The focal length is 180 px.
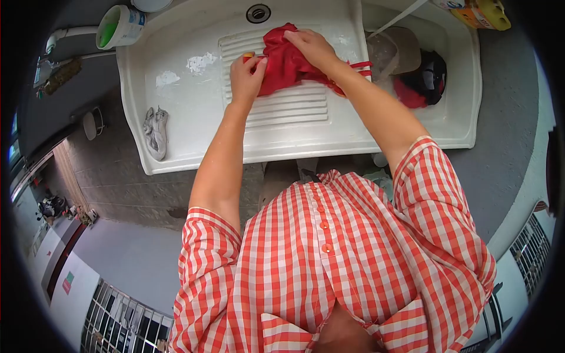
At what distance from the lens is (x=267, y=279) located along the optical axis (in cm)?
17.9

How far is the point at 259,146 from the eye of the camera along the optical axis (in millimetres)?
453

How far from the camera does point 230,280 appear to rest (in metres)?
0.176

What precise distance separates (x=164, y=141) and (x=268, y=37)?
1.347 ft

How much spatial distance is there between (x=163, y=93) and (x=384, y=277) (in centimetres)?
65.1

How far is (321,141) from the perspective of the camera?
447 mm

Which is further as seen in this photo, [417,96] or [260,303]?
[417,96]

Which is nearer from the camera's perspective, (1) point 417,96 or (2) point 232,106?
(2) point 232,106

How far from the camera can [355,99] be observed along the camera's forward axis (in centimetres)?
28.0

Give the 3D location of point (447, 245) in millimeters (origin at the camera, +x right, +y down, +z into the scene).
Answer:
(165, 75, 115)

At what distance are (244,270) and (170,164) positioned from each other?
0.444 metres

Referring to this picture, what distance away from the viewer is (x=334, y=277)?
172mm

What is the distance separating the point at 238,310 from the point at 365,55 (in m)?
0.559

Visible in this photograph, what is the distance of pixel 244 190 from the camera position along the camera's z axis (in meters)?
1.454

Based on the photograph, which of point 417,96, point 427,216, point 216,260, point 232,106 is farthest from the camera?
point 417,96

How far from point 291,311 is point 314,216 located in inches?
5.44

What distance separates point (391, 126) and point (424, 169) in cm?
9.6

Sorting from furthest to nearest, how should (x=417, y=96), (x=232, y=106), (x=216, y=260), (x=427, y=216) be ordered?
(x=417, y=96) → (x=232, y=106) → (x=216, y=260) → (x=427, y=216)

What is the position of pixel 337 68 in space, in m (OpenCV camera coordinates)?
(0.091, -0.185, 0.274)

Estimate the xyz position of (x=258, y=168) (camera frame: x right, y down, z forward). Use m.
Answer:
(-0.210, -0.028, 1.357)

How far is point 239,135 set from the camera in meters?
0.331

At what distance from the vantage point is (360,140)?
1.460ft
